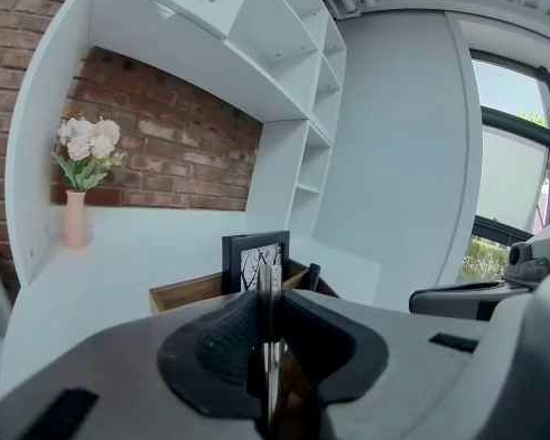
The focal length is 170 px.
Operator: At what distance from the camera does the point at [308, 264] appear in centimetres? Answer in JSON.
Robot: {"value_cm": 55.9}
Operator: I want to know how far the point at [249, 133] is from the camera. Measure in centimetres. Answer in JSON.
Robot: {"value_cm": 74.5}
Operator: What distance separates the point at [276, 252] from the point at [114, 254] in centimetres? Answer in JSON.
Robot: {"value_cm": 37.3}
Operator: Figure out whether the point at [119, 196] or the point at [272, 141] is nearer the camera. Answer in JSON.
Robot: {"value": "point at [119, 196]"}
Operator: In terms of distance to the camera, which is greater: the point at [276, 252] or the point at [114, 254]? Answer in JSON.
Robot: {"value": "point at [114, 254]"}
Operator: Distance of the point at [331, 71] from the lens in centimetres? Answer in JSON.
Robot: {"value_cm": 61.2}
